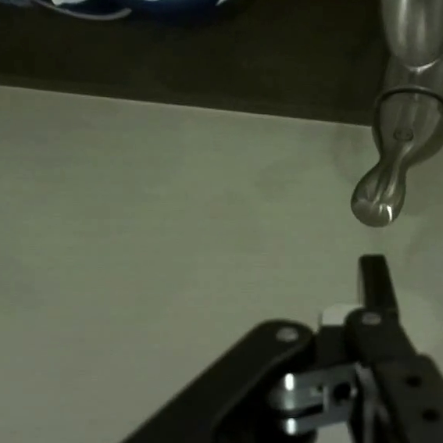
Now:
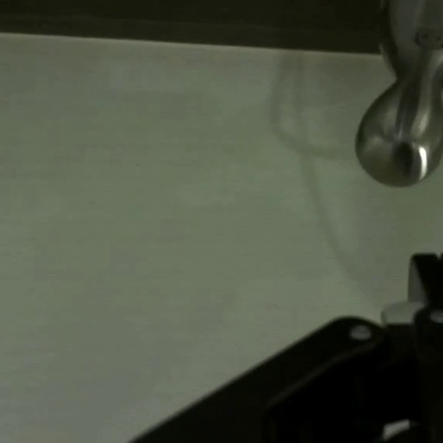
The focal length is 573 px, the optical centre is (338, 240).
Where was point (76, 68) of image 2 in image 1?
[150, 125]
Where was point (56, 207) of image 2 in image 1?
[127, 229]
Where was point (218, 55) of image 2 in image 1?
[257, 121]
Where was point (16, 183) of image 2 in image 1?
[97, 209]
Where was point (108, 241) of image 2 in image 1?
[165, 256]
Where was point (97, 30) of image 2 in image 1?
[168, 99]
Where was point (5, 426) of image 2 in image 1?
[75, 397]
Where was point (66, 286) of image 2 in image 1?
[130, 289]
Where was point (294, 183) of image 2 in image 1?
[309, 218]
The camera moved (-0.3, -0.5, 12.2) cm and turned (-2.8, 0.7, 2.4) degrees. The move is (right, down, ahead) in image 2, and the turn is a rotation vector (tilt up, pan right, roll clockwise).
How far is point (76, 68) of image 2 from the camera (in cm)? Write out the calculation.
Match in image 1: (150, 125)
Lens distortion: small
With the camera's turn undone = (150, 125) rotated by (2.8, -0.7, -2.4) degrees = (135, 103)
Disparity in x = 135 - 76 = 59 px
Pixels from centre = 135 - 338 = -203 px
Depth = (focal length * move right - pixels from centre * move ahead) / disparity = (573 * (-0.3) - (-203) * 12.2) / 59 = (-171.9 - (-2476.6)) / 59 = 2304.7 / 59 = 39.1 cm
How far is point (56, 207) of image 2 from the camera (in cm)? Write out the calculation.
Match in image 1: (127, 229)
Lens distortion: small
With the camera's turn undone = (127, 229) rotated by (2.8, -0.7, -2.4) degrees = (118, 210)
Disparity in x = 118 - 56 = 62 px
Pixels from centre = 118 - 338 = -220 px
Depth = (focal length * move right - pixels from centre * move ahead) / disparity = (573 * (-0.3) - (-220) * 12.2) / 62 = (-171.9 - (-2684)) / 62 = 2512.1 / 62 = 40.5 cm
